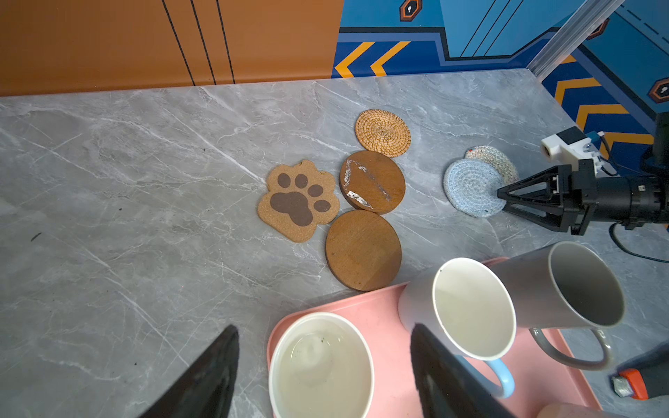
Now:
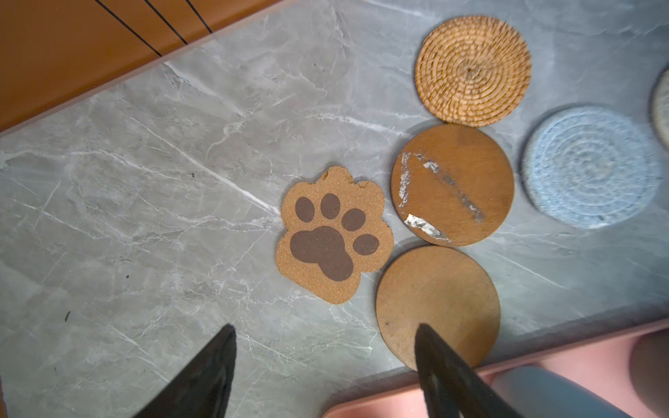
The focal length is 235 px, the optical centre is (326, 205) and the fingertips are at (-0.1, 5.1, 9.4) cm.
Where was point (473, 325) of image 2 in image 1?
[386, 258]
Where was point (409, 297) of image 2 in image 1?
[348, 238]
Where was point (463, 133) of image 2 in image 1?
[379, 156]
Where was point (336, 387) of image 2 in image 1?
[290, 306]
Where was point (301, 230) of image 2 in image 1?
[279, 192]
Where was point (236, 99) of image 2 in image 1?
[247, 116]
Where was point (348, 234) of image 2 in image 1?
[311, 198]
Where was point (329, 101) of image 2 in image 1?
[306, 129]
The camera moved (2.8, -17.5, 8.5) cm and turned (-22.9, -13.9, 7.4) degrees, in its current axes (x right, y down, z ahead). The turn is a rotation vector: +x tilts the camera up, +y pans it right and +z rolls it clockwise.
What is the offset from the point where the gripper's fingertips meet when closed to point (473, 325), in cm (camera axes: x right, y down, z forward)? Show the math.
In image 1: (386, 258)
Lens distortion: small
Without the rotation = (386, 258) rotated by (22.9, 13.9, -7.4) degrees = (453, 150)
Parallax in y = 150 - 325 = -175 px
Pixels from centre = 150 - 205 = -55 px
Depth = (focal length * move down - pixels from centre * move ahead) / parallax = (235 * (-17.5) - (-55) * 8.5) / (-175) = (-4112.5 - (-467.5)) / (-175) = -3645 / (-175) = 20.8 cm
Right of the camera ≈ 13.1 cm
Down from the camera ≈ 10.0 cm
From the fingertips = (right, down, depth) - fingertips = (13.1, 10.0, 20.8) - (-0.1, 5.1, 9.4) = (13.2, 4.9, 11.4) cm
If I closed now, would that point be between the fingertips? no
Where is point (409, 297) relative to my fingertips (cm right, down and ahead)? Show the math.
In image 1: (348, 238)
Lens distortion: small
Without the rotation = (348, 238) rotated by (22.9, 13.9, -7.4) degrees = (408, 134)
Parallax in y = 134 - 297 = -163 px
Pixels from centre = 134 - 205 = -71 px
Depth = (focal length * move down - pixels from centre * move ahead) / parallax = (235 * (-17.5) - (-71) * 8.5) / (-163) = (-4112.5 - (-603.5)) / (-163) = -3509 / (-163) = 21.5 cm
Right of the camera ≈ 7.7 cm
Down from the camera ≈ 8.0 cm
From the fingertips = (right, down, depth) - fingertips = (7.7, 8.0, 21.5) - (-0.1, 5.1, 9.4) = (7.8, 2.9, 12.1) cm
If I closed now, would that point be between the fingertips? no
